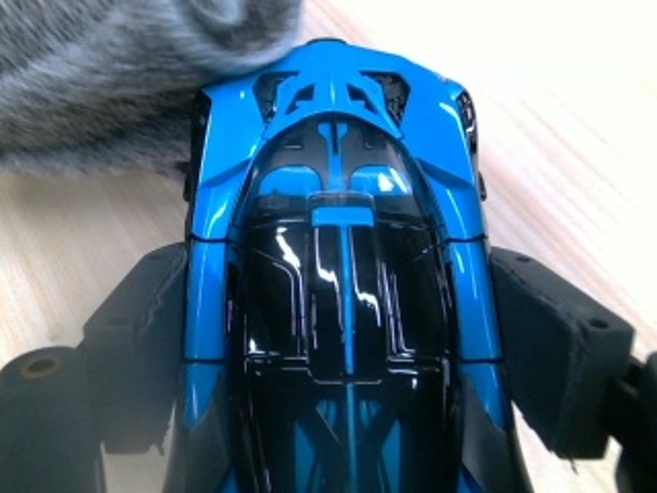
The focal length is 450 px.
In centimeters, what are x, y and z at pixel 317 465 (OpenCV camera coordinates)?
(-0.2, 3.6, 7.3)

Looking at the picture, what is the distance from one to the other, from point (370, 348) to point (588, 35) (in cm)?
21.2

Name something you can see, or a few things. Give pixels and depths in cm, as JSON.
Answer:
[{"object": "grey cloth", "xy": [64, 93], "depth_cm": 11.3}, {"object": "toy car", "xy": [341, 237], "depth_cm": 8.0}]

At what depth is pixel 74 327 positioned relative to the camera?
149 millimetres

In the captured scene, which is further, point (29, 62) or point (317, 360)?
point (29, 62)

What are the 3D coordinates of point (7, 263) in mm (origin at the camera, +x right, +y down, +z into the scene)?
(-120, 7, 157)

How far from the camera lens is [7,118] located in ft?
0.378

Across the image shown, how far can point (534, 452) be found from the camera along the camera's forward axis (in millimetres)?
137

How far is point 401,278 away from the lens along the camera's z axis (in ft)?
0.265

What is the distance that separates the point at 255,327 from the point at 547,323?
0.047 meters

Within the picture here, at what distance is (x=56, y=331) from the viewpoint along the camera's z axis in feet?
0.486

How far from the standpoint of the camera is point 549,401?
0.073 meters

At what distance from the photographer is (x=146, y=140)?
5.28 inches

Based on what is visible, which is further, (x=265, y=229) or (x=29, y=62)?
(x=29, y=62)

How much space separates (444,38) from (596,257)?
0.117m

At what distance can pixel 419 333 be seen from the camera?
0.079m

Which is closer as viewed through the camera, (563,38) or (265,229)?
(265,229)
